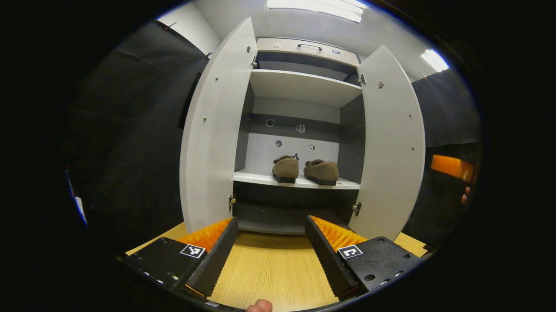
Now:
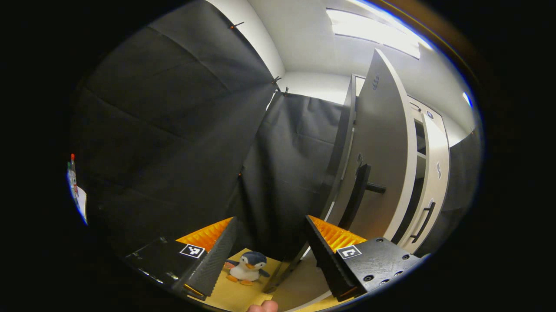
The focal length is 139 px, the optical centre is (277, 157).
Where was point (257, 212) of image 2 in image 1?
hidden
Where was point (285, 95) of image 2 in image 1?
hidden
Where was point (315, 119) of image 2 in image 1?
hidden
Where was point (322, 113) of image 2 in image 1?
hidden
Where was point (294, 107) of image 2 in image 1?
hidden
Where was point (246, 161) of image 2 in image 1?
hidden
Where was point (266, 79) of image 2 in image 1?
[197, 57]
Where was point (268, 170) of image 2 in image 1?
hidden
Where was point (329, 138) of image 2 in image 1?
hidden
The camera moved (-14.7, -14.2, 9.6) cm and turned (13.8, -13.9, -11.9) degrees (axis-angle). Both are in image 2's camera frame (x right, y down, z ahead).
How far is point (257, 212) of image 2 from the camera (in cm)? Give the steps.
In image 1: hidden, so can't triangulate
Depth by eye ≈ 86.5 cm
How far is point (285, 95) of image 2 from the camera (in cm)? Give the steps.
In image 1: hidden, so can't triangulate
Depth by eye ≈ 107.4 cm
